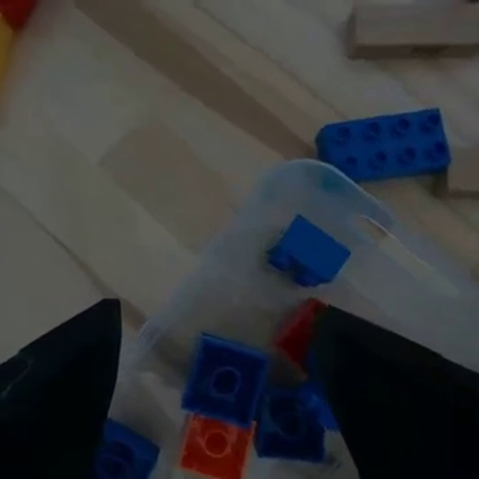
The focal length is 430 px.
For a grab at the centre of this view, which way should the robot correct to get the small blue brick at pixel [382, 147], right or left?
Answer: right
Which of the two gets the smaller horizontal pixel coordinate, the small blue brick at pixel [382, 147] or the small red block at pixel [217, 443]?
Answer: the small red block
